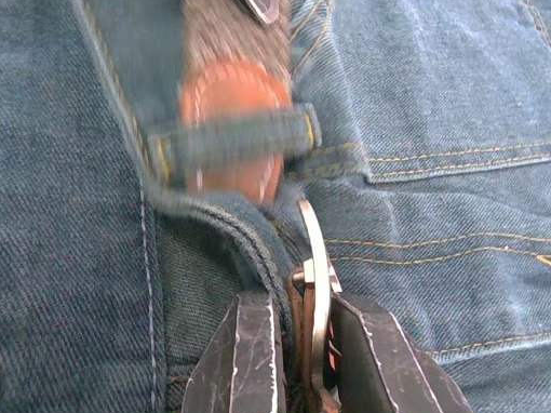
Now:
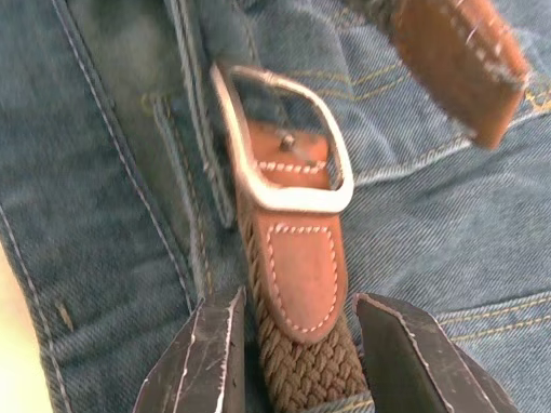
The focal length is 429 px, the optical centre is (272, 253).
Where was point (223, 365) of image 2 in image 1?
on the gripper
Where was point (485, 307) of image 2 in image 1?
out of view
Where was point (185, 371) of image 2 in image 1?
on the gripper
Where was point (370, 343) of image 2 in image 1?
on the gripper
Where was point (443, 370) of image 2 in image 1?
on the gripper
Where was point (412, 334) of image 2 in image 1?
on the gripper
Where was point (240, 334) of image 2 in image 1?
on the gripper
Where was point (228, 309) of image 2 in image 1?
on the gripper
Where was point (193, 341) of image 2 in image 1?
on the gripper
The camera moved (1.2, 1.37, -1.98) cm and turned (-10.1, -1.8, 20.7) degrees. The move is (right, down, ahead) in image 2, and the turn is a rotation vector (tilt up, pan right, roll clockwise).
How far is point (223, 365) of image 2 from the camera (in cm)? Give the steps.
In image 1: it moves with the camera, so can't triangulate
Depth by eye ≈ 6.6 cm
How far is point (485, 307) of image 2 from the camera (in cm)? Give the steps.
In image 1: out of view, so can't triangulate
Depth by eye ≈ 14.7 cm
